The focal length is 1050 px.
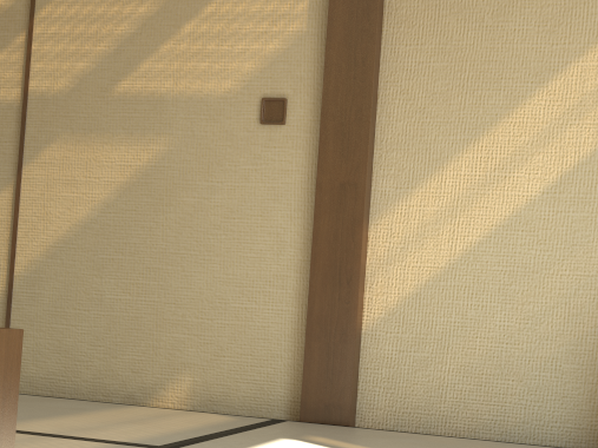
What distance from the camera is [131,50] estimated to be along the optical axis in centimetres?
420

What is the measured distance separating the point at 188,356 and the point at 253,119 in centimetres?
93

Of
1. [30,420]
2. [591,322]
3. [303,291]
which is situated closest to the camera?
[30,420]

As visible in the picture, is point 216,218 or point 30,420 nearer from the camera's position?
point 30,420

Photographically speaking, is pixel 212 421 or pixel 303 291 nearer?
pixel 212 421

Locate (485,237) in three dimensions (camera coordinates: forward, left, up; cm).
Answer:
(368, -66, -5)

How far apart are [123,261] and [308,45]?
3.60 ft

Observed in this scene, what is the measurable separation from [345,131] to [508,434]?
1.22 m

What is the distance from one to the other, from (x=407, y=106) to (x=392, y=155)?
0.18 m

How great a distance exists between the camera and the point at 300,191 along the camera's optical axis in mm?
3916

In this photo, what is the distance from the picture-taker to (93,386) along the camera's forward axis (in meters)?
4.10

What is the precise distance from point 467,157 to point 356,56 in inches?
21.5

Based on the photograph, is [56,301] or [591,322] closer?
[591,322]

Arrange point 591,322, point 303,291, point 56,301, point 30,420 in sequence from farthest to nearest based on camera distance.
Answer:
point 56,301
point 303,291
point 591,322
point 30,420

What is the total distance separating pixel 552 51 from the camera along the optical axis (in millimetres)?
3672

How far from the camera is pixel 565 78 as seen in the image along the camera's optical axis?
12.0 ft

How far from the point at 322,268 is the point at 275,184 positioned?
15.5 inches

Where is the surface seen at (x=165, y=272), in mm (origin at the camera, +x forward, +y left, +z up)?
(4053, 513, -190)

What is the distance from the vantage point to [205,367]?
3963 millimetres

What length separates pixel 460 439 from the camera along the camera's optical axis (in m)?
3.49

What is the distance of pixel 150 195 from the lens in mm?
4106

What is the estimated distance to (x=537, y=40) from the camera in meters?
3.69

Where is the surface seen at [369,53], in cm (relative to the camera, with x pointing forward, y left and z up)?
(380, -26, 61)
